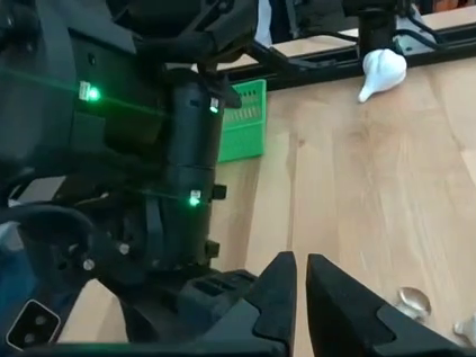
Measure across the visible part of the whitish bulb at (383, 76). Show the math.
Real size ≈ 5.4 cm
Edge pixels: (364, 74), (403, 79)
Size in pixels = √((403 - 364)² + (79 - 74)²) = 39 px
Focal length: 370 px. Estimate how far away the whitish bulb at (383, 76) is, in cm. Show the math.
Depth = focal length × real size / size in pixels = 370 × 5.4 / 39 = 51.2 cm
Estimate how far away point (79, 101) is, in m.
0.159
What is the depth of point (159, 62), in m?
0.195
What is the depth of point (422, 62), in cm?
54.8
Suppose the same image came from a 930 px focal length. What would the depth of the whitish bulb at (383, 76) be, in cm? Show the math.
Depth = focal length × real size / size in pixels = 930 × 5.4 / 39 = 128.8 cm
